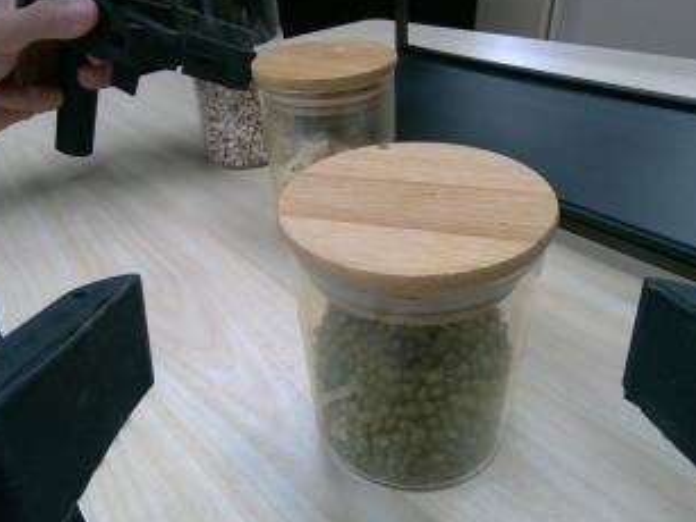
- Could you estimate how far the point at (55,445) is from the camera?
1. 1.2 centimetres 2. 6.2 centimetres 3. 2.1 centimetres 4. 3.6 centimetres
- 2
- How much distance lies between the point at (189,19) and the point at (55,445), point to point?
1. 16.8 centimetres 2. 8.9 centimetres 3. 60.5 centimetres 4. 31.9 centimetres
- 4
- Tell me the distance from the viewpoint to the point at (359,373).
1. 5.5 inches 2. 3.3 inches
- 1
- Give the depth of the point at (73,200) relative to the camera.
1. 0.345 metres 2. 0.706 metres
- 1
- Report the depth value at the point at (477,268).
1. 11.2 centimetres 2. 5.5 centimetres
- 1
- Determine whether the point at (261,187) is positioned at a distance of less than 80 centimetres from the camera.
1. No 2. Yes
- 2
